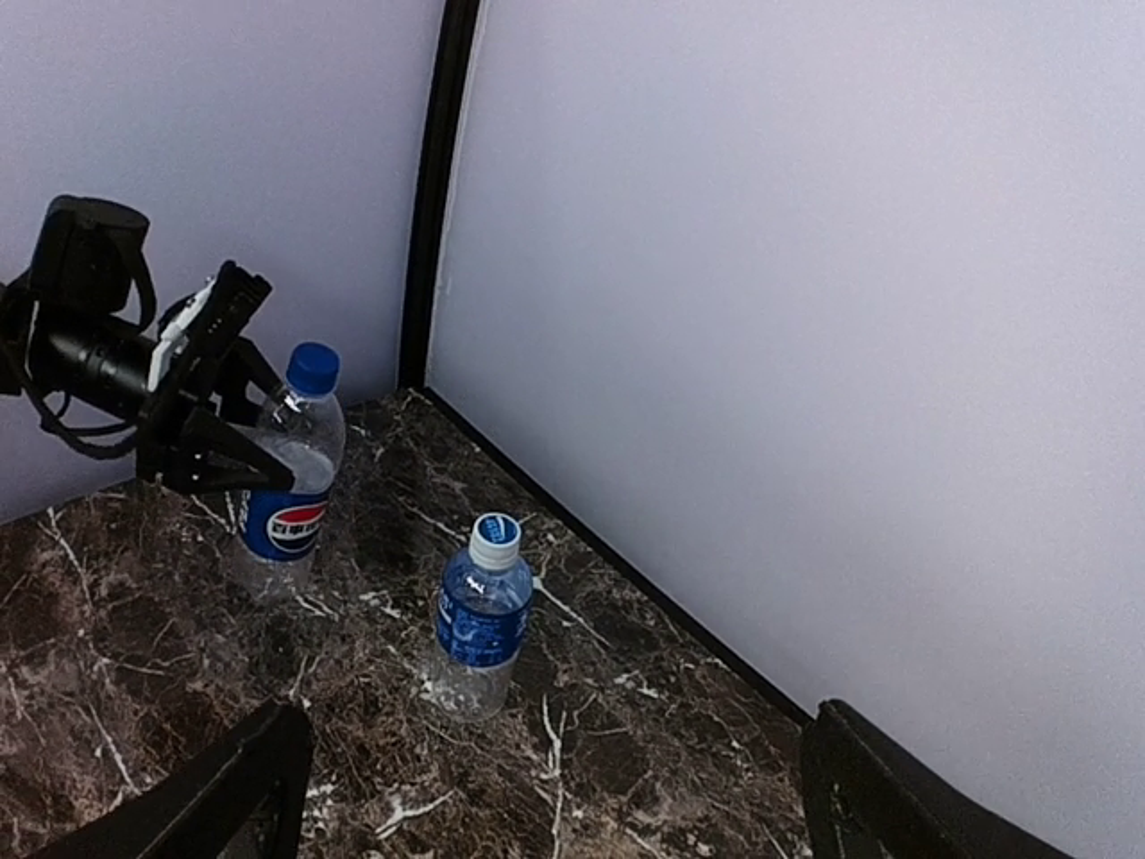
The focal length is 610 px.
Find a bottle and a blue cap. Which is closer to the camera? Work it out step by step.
Bottle: pixel (487, 580), depth ≈ 38.1 cm
Blue cap: pixel (312, 374), depth ≈ 33.0 cm
Depths: 33.0 < 38.1
Closer: blue cap
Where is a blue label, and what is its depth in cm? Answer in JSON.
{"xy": [279, 523], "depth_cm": 38.4}
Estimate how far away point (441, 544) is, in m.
0.62
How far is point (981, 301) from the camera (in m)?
0.35
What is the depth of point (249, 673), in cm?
45.2
